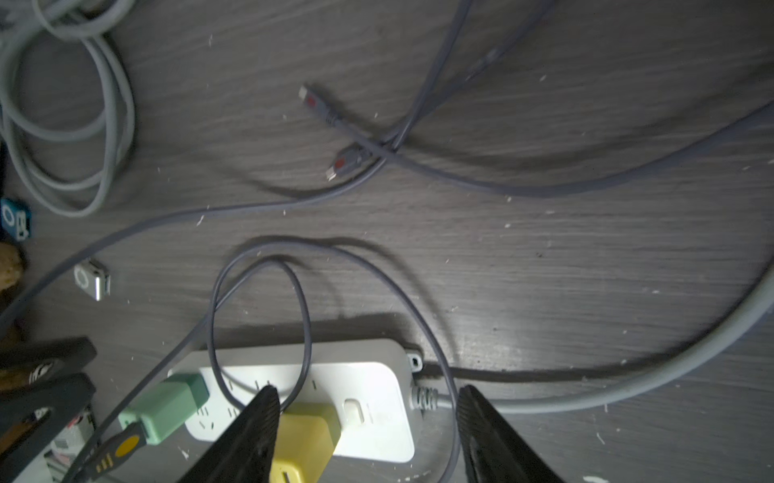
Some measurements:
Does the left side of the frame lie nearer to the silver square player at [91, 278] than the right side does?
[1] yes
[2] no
1
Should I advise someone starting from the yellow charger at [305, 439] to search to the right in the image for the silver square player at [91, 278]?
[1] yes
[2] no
2
